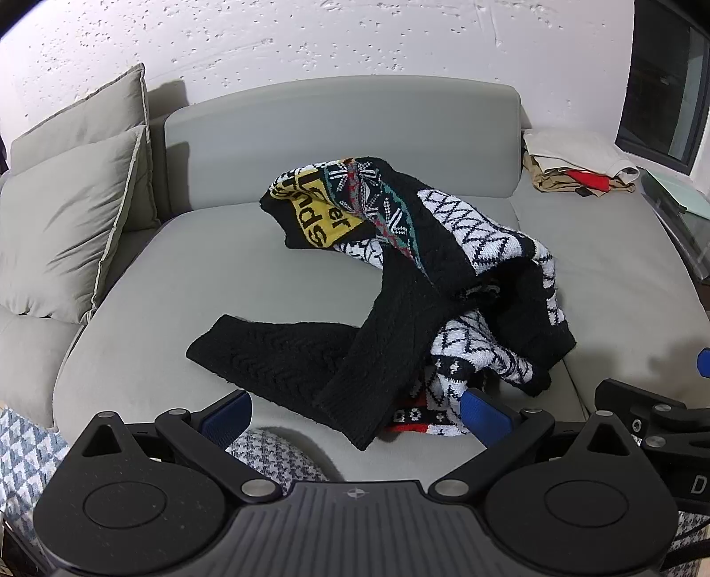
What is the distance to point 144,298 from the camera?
508 millimetres

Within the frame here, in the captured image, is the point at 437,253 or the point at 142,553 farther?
the point at 437,253

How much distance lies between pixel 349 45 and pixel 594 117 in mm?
633

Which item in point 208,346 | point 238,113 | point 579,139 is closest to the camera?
point 208,346

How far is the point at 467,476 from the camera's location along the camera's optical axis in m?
0.065

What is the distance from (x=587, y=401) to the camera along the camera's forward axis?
12.66 inches

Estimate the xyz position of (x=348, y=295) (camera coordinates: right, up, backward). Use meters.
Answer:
(-0.017, 0.024, -0.465)

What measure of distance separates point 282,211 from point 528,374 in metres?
0.454

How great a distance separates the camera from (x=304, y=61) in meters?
0.604

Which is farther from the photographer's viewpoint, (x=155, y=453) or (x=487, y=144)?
(x=487, y=144)

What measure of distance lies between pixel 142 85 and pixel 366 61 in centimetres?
56.0

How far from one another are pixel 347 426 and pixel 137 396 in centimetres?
31.1

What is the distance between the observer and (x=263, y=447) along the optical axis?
0.942 feet

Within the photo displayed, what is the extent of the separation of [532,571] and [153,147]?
37.90 inches

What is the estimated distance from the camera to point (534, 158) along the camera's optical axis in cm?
51.8

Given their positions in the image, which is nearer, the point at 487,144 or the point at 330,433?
the point at 330,433

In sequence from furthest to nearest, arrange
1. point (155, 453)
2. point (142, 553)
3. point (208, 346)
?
point (208, 346) → point (155, 453) → point (142, 553)

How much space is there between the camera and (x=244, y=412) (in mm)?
130

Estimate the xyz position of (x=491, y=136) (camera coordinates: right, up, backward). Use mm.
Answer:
(270, 362, -575)

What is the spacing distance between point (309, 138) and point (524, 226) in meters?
0.466

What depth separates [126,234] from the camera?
0.671 m

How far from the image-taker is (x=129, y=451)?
64 millimetres

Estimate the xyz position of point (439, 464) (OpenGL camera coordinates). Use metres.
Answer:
(0.078, -0.149, -0.296)
